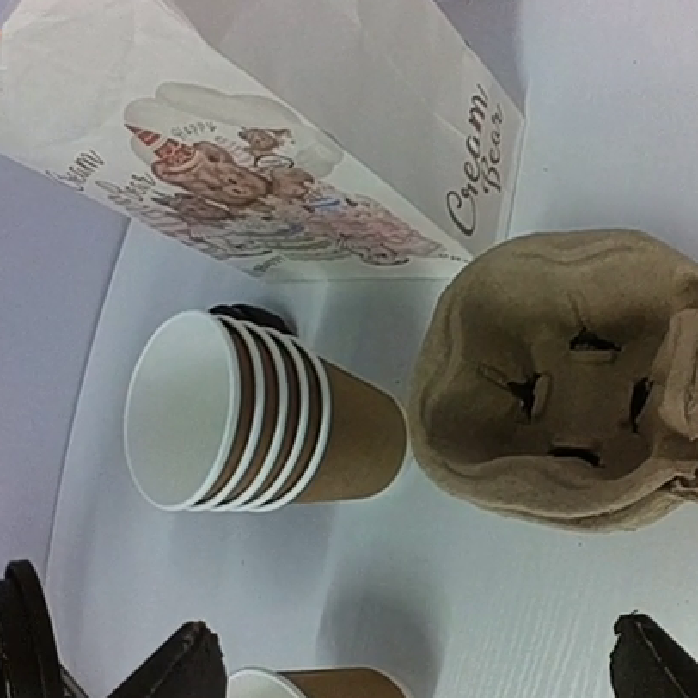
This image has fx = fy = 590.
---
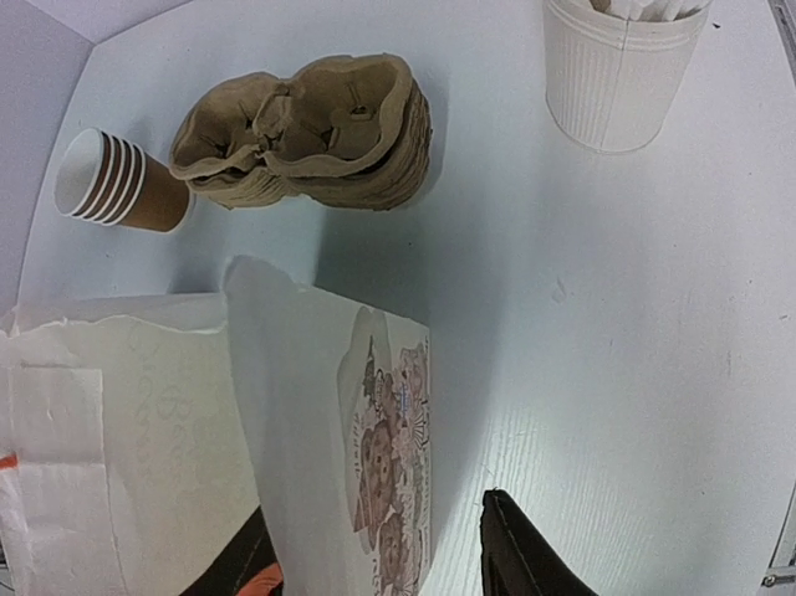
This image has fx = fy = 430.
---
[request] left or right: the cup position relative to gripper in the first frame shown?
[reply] left
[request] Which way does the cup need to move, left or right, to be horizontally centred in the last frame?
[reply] left
